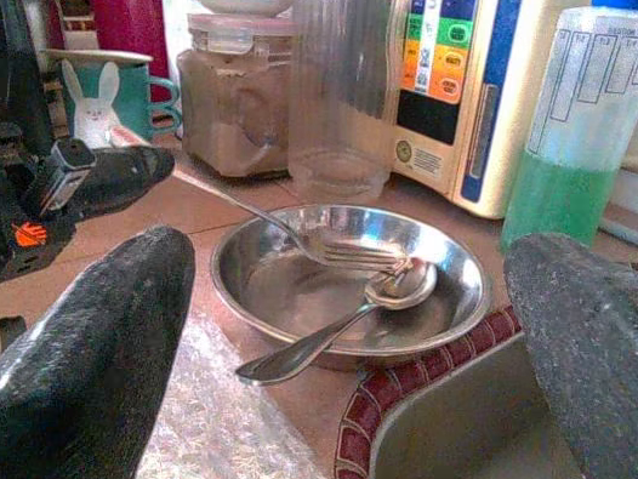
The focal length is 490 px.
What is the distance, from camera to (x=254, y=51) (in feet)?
1.357

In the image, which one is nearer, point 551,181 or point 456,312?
point 456,312

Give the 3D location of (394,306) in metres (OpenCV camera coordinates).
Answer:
(0.044, 0.039, 0.291)

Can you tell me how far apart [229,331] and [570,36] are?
0.265 metres

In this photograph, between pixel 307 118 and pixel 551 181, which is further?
pixel 307 118

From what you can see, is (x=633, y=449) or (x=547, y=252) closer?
(x=633, y=449)

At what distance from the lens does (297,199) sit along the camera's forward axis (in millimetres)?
451

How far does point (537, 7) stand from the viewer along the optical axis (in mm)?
310

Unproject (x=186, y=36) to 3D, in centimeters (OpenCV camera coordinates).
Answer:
(-13.8, -21.1, 50.0)

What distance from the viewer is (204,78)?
1.408 feet

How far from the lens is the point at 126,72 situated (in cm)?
45.3

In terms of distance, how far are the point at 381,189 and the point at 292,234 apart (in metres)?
0.147

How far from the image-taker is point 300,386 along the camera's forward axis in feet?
0.795

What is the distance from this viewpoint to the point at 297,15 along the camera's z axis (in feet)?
1.333

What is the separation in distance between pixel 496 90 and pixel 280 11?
0.652ft

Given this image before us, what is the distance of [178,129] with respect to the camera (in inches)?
20.38

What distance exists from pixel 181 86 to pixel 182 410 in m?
0.362

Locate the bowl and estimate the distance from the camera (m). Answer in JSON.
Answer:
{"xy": [295, 288], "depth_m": 0.314}
